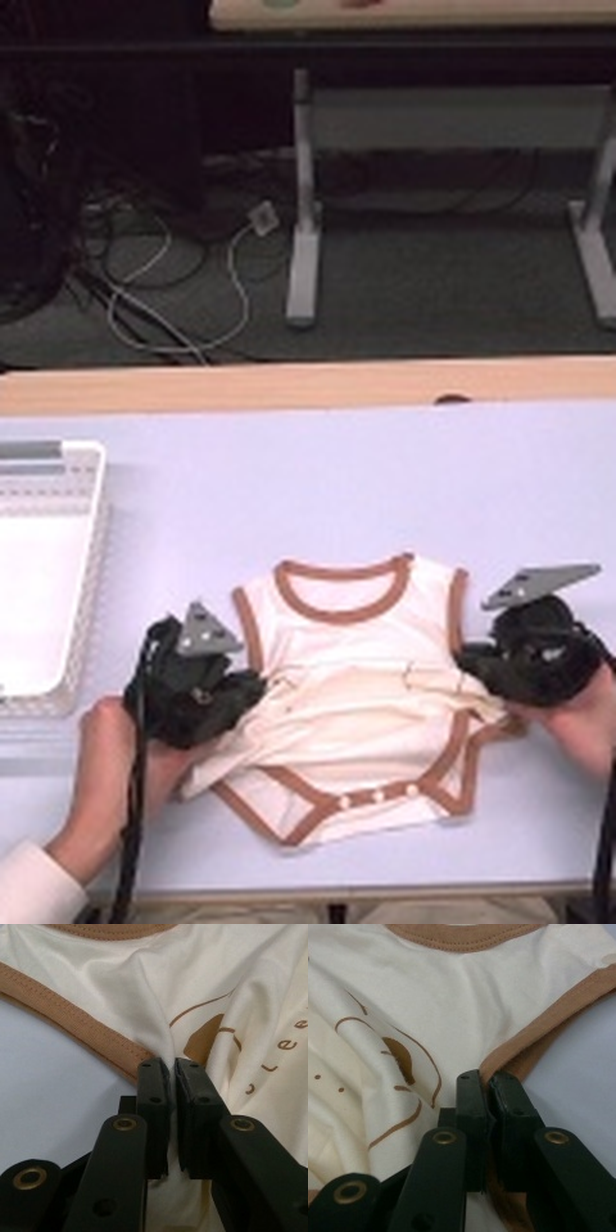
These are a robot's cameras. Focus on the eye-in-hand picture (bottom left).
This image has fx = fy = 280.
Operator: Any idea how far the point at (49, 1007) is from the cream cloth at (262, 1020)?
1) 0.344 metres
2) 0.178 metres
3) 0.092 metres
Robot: 3)
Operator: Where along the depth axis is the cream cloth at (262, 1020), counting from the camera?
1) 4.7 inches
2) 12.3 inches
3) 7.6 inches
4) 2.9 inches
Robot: 1)
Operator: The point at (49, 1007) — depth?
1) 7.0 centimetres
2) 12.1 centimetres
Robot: 2)
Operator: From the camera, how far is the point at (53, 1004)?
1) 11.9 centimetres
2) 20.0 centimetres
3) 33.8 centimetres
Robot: 1)
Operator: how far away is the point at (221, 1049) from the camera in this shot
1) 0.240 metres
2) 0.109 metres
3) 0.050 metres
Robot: 2)
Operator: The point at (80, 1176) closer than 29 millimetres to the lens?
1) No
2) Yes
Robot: 1)
